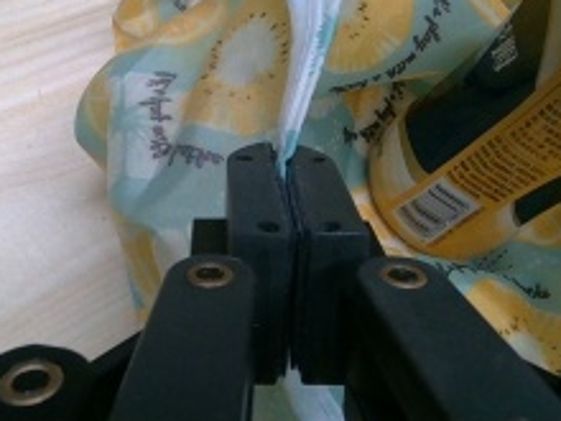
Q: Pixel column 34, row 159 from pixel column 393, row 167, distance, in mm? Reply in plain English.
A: From pixel column 34, row 159 to pixel column 393, row 167 it is 125 mm.
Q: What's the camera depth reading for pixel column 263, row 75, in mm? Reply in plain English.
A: The range from the camera to pixel column 263, row 75 is 138 mm.
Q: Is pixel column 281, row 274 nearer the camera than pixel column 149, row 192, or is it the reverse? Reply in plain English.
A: Of pixel column 281, row 274 and pixel column 149, row 192, the shallower in depth is pixel column 281, row 274.
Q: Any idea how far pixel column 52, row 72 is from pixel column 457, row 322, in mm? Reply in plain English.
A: Between pixel column 52, row 72 and pixel column 457, row 322, the distance is 180 mm.
